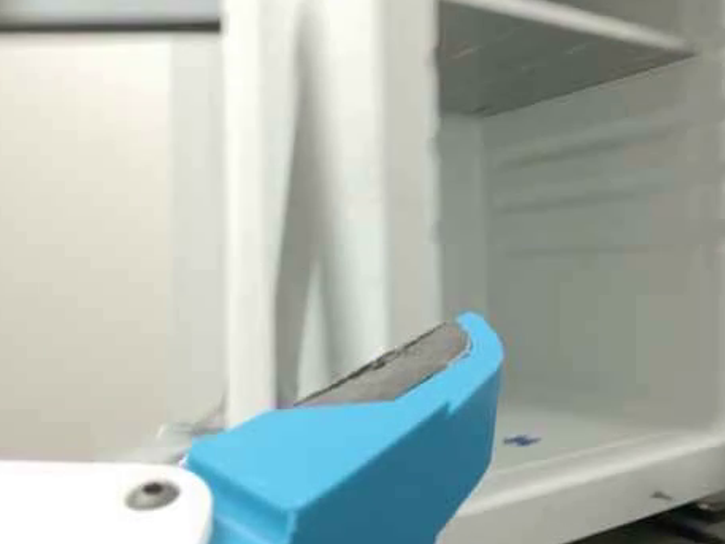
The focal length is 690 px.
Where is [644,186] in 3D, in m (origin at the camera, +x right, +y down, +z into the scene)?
(0.230, -0.070, 0.559)

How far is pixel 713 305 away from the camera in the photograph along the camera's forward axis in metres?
0.513

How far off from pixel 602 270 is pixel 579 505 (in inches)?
10.61

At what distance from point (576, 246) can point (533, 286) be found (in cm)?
6.5

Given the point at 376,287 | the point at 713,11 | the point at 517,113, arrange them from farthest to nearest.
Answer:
the point at 517,113, the point at 713,11, the point at 376,287

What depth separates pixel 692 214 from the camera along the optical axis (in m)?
0.524

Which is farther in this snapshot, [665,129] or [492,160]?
[492,160]

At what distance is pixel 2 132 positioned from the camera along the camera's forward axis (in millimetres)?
910

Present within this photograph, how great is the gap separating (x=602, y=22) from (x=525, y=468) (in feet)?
0.949

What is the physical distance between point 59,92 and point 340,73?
694mm

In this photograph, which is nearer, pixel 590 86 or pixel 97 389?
pixel 590 86

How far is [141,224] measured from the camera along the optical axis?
0.920m

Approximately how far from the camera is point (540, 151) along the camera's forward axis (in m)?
0.656

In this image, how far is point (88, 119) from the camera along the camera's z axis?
0.912 m

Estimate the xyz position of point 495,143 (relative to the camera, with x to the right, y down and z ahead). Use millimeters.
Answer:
(138, -133, 706)

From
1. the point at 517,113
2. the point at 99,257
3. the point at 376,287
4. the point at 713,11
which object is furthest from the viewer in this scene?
the point at 99,257

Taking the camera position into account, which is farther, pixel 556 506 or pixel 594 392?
pixel 594 392

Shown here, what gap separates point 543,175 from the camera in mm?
654

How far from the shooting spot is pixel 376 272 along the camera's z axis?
328 mm

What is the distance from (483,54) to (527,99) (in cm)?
14.2

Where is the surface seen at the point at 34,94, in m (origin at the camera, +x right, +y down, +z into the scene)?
(-0.426, -0.232, 0.908)

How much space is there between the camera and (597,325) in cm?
60.8

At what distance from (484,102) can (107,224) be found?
1.764 feet
